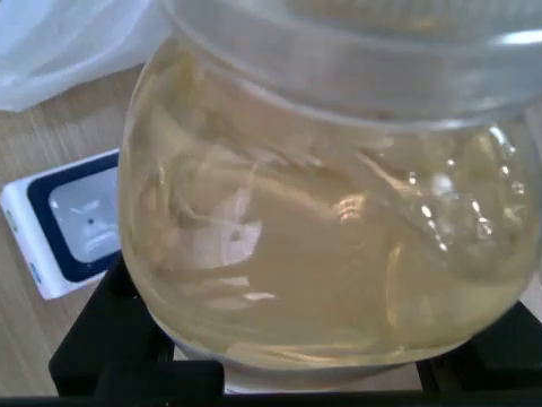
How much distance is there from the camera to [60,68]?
0.931 ft

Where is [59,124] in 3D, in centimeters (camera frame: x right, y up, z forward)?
(-19.7, 7.3, 32.9)

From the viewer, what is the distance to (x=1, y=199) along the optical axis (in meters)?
0.28

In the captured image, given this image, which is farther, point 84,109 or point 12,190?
point 84,109

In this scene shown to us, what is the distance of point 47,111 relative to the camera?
326 millimetres

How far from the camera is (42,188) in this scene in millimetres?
266

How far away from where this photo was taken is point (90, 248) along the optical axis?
0.28 m

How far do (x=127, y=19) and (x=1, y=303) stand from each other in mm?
258

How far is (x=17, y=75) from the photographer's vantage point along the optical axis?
0.26 m

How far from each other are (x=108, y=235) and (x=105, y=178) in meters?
0.05

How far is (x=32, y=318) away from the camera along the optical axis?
294 millimetres

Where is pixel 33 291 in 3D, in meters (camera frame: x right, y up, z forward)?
(-0.201, -0.074, 0.298)

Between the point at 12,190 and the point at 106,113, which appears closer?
the point at 12,190

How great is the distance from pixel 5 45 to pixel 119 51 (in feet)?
0.30

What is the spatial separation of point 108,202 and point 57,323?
118 millimetres

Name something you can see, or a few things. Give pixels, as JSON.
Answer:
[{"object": "bottle", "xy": [341, 215]}]

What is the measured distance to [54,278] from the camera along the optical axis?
263 millimetres
